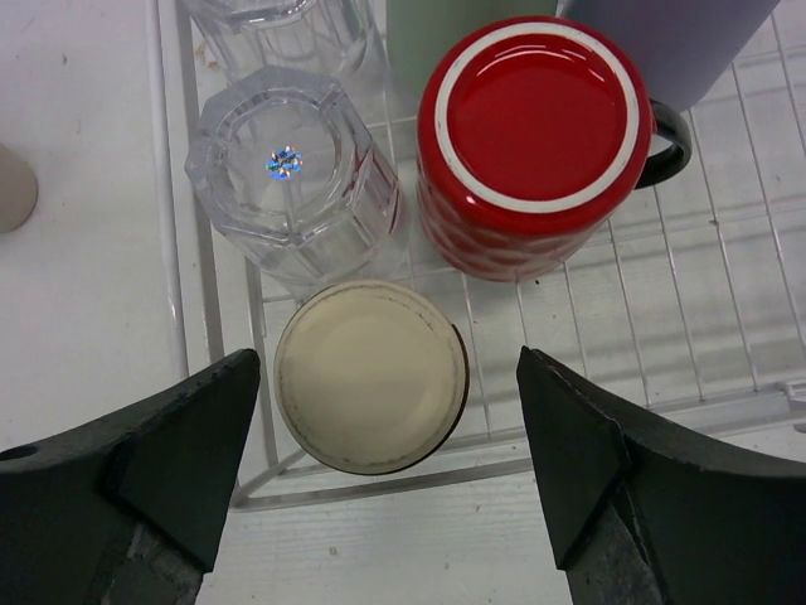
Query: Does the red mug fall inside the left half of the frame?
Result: no
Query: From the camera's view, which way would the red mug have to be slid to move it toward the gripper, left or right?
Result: left
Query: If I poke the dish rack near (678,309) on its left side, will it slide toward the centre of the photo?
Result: no
